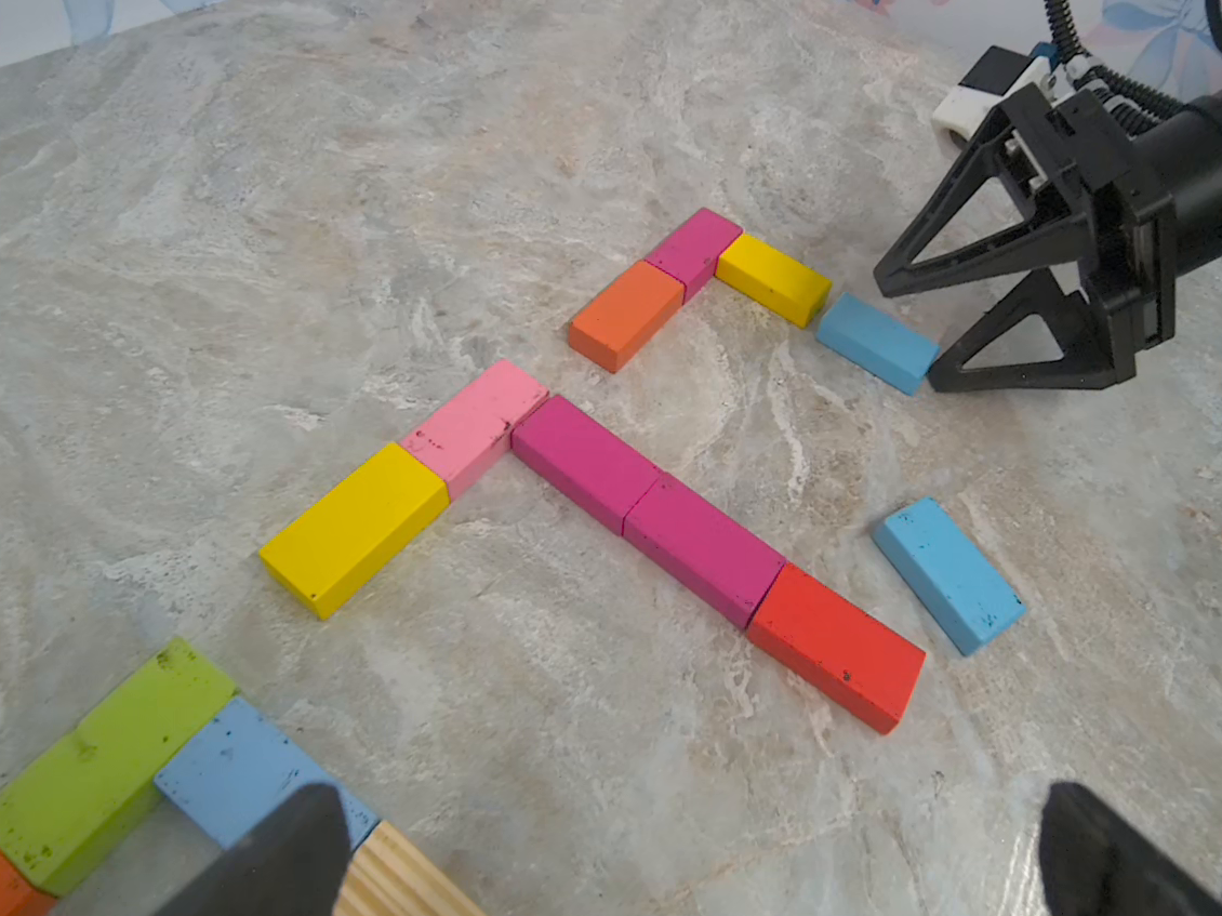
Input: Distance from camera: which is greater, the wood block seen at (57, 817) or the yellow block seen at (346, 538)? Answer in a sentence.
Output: In terms of distance to the camera, between the wood block seen at (57, 817) and the yellow block seen at (346, 538) the larger belongs to the yellow block.
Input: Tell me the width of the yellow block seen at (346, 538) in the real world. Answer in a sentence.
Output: Side to side, the width of the yellow block seen at (346, 538) is about 3.3cm.
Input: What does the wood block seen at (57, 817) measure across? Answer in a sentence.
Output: The wood block seen at (57, 817) is roughly 3.2cm across.
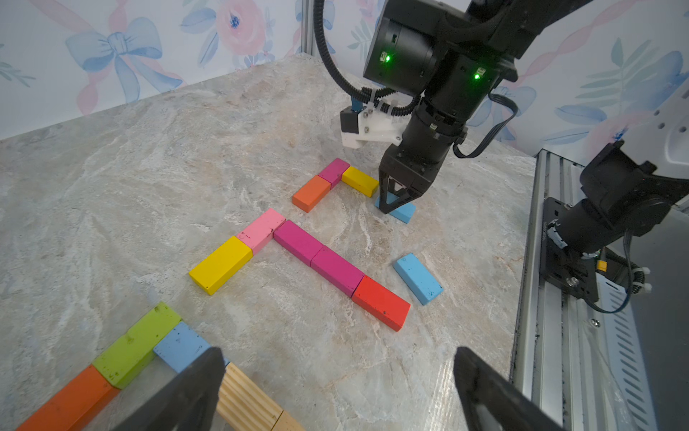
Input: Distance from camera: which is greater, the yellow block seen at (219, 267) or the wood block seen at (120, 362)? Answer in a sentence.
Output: In terms of distance to the camera, between the yellow block seen at (219, 267) and the wood block seen at (120, 362) the larger belongs to the yellow block.
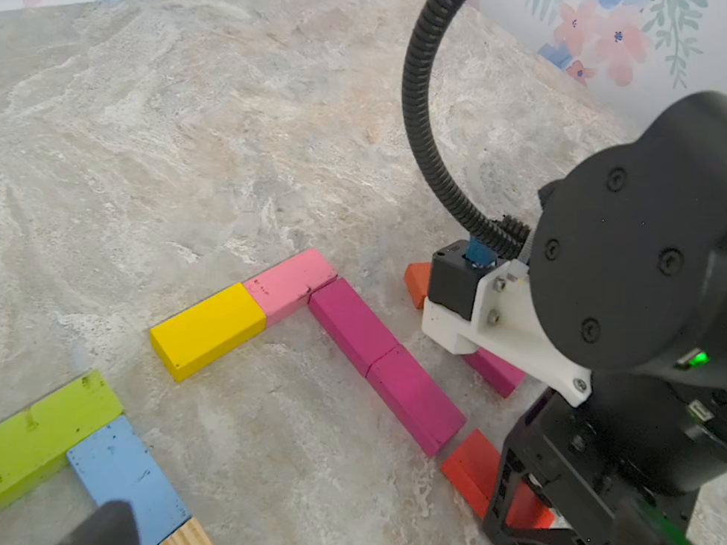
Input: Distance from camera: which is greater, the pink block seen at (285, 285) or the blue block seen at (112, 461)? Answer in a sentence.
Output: In terms of distance to the camera, between the pink block seen at (285, 285) and the blue block seen at (112, 461) the larger belongs to the pink block.
